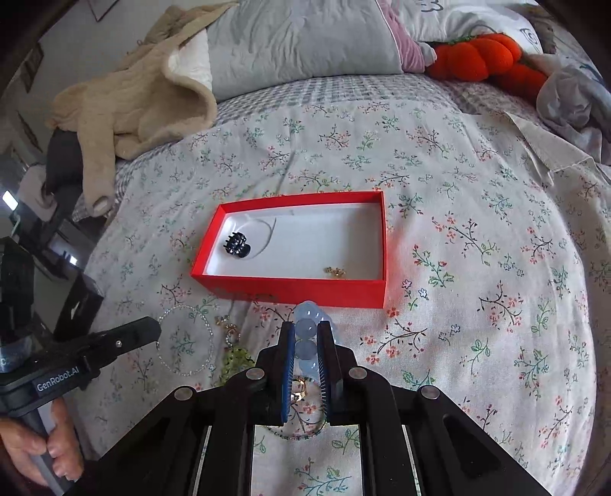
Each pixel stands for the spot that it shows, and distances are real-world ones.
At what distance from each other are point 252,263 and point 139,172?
0.588m

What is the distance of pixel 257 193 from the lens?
32.3 cm

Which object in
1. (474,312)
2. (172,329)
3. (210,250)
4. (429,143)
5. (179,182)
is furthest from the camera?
(179,182)

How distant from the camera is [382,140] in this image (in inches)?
13.09

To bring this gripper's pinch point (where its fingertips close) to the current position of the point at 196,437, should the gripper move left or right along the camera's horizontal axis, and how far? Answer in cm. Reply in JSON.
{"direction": "left", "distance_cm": 3.6}

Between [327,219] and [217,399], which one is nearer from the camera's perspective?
[217,399]

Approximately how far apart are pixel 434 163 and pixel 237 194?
31.0cm

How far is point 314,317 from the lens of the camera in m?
0.127

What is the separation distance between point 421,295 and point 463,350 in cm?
6.6

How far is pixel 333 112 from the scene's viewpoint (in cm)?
35.7

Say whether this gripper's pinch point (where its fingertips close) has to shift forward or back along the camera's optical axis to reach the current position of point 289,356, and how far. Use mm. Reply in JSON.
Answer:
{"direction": "back", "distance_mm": 39}

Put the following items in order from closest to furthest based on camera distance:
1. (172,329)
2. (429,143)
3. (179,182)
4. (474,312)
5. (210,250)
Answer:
(474,312)
(210,250)
(172,329)
(429,143)
(179,182)

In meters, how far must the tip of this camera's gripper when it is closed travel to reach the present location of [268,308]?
0.110

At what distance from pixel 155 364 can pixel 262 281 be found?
7.66 inches

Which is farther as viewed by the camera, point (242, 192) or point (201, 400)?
point (242, 192)

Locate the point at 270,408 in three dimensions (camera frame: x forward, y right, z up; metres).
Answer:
(0.065, -0.011, -0.044)

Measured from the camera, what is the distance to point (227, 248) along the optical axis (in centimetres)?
22.3

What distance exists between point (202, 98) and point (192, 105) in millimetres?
164

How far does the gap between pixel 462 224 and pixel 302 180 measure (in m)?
0.216

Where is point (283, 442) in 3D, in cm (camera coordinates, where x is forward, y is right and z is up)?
(16.1, -1.9, -14.9)

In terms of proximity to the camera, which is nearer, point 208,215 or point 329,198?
point 329,198

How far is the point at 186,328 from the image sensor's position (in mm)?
249

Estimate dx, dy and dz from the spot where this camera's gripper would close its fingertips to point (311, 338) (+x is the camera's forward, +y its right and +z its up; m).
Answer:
(-0.007, 0.002, -0.001)

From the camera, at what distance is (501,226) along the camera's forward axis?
0.203m

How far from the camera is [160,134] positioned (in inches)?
19.79

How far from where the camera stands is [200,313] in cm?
25.5

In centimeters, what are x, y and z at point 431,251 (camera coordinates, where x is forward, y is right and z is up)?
(21.6, 12.7, 1.8)
